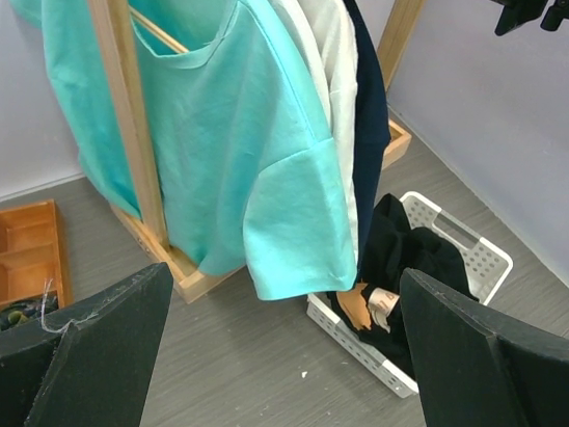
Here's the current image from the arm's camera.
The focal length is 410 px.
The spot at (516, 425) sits 7.2 cm from the camera.
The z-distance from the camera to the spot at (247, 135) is 35.9 cm.
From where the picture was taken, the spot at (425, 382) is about 12.0 cm away.
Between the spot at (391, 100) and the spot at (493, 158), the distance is 32.1 cm.
